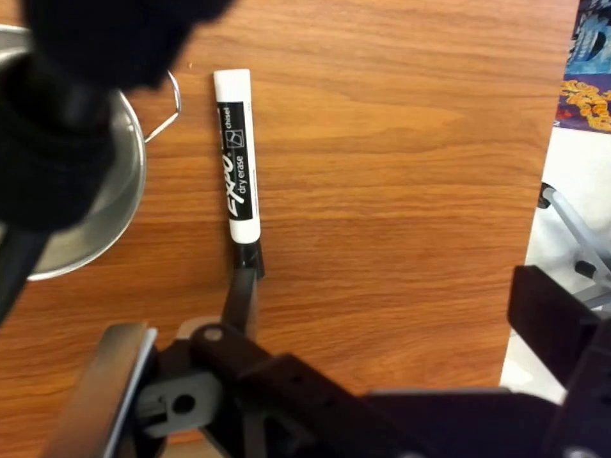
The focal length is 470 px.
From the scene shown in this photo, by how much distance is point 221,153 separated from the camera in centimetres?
25.7

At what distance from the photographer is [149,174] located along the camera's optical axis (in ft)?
0.823

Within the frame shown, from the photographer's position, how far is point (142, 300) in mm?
271

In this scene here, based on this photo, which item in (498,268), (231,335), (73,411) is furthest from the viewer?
(498,268)

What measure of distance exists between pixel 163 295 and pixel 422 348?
0.185 meters

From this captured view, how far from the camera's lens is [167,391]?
0.101m

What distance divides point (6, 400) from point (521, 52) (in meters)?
0.366

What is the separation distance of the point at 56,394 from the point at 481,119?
11.99 inches

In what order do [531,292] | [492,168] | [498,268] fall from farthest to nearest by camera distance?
[498,268] → [492,168] → [531,292]

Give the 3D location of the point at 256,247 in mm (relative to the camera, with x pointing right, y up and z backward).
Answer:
(-27, -11, -262)

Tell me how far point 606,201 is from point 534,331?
1.414 metres

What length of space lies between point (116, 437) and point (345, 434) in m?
0.039

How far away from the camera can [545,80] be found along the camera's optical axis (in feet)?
0.983

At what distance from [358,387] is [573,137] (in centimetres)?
117.7

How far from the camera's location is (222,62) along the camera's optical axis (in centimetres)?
24.3

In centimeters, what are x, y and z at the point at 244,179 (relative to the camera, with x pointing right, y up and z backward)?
(-3.2, 2.6, -24.7)

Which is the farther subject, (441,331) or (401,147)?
(441,331)

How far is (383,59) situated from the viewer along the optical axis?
26.5cm

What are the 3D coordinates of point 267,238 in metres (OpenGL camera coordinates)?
(-0.023, -0.006, -0.280)

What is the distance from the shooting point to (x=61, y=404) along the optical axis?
27.6 centimetres

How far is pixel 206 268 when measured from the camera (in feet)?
0.902

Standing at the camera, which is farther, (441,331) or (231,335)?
(441,331)

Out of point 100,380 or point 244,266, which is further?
point 244,266
